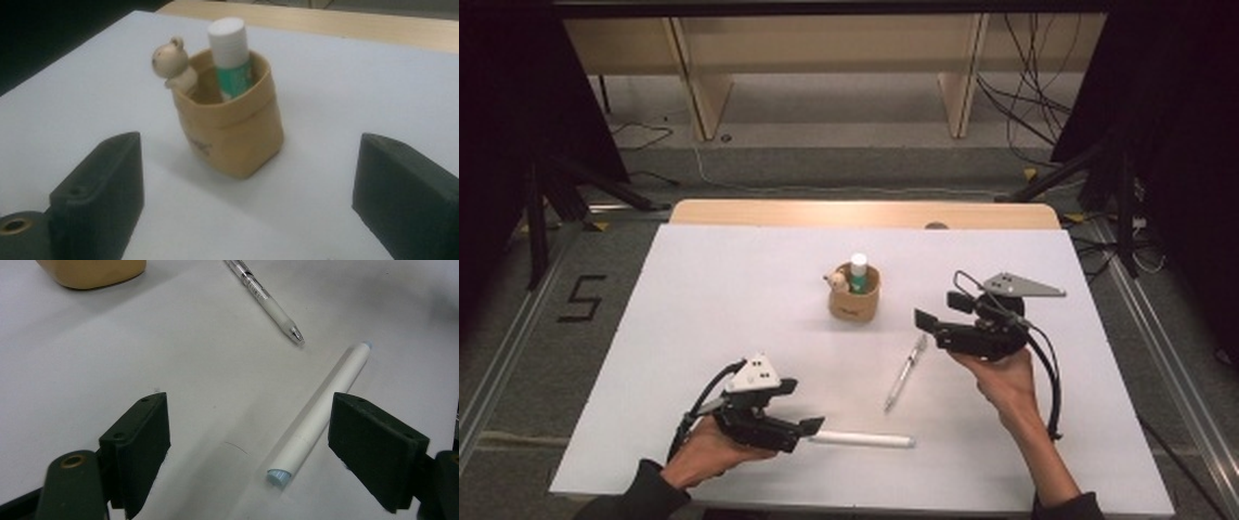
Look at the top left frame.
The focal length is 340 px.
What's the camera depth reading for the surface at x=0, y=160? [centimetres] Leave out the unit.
35.8
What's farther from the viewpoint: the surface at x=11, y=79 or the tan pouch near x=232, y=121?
surface at x=11, y=79
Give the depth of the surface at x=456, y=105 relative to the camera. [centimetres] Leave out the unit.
27.2
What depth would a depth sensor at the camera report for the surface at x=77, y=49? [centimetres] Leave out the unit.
53.4
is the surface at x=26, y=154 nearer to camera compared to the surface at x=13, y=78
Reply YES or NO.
YES
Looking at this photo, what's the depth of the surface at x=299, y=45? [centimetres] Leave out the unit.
39.0
